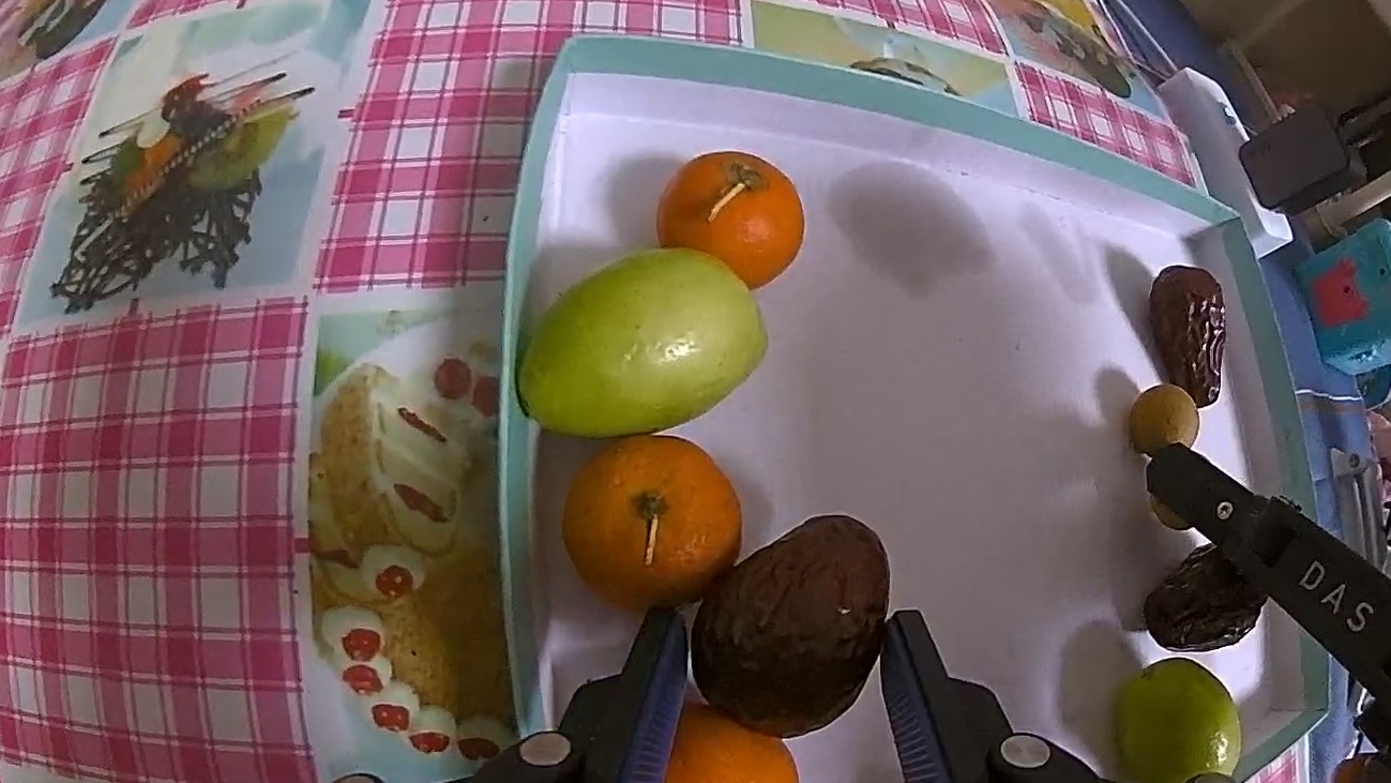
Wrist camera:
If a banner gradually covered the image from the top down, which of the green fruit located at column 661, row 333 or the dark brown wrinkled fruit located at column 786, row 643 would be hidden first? the green fruit
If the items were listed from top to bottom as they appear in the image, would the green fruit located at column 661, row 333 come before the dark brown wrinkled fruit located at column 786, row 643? yes
